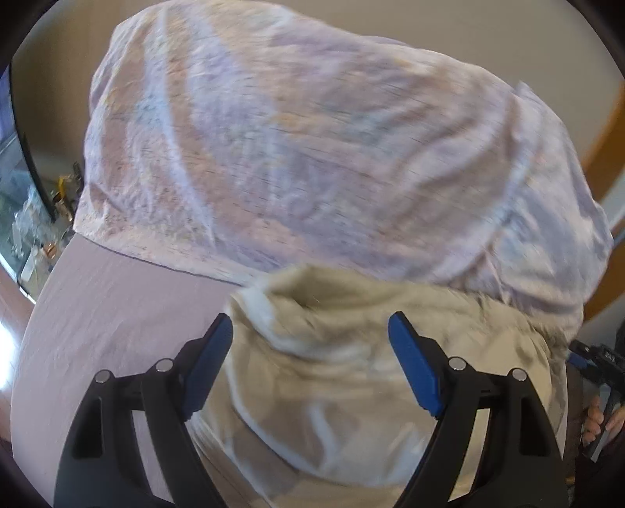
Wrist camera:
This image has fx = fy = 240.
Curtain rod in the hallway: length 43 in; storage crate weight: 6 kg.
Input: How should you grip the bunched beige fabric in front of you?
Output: Pinch a raised fold gently.
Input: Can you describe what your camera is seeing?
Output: Two dark gripper fingers with blue pads reach toward a crumpled beige cloth, with a pastel patterned cloth behind it on a pale covered surface.
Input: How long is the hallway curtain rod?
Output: The hallway curtain rod is 43 inches long.
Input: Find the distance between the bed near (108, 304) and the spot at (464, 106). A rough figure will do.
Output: About 0.45m apart.
